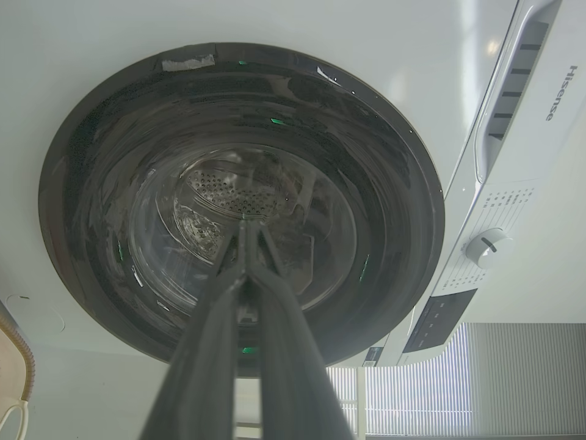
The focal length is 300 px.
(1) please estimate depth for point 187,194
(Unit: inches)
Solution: 15.9 in
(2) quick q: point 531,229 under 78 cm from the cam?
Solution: Yes
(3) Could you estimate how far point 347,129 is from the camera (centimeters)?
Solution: 30.1 cm
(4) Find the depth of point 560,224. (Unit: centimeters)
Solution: 54.4 cm
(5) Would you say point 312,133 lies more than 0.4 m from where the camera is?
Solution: No
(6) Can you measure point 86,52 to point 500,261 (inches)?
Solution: 23.3 in
